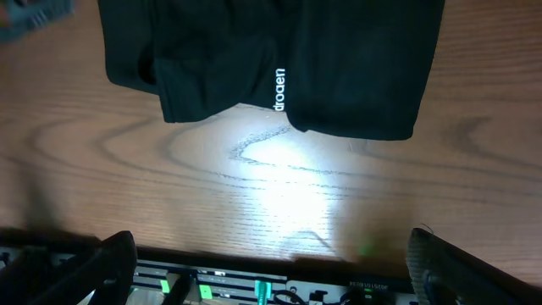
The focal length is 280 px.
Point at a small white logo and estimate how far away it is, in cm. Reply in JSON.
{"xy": [281, 71], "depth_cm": 26.1}
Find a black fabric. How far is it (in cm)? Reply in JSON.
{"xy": [334, 55], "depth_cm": 23.8}
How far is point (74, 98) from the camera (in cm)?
34.4
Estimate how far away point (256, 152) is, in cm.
32.1
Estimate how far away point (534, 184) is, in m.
0.273
